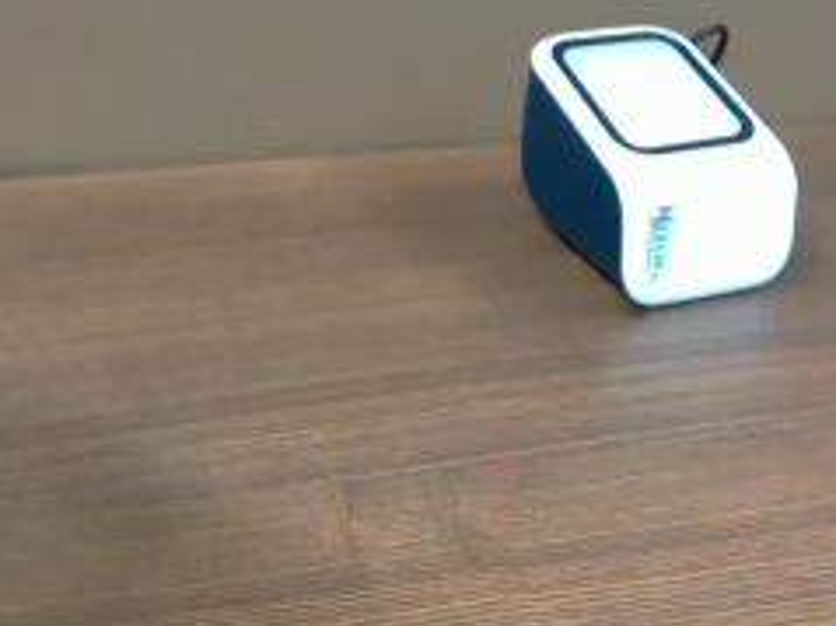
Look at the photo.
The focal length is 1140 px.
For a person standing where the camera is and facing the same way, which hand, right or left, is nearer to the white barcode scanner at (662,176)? right
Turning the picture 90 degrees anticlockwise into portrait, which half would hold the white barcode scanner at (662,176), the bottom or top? top
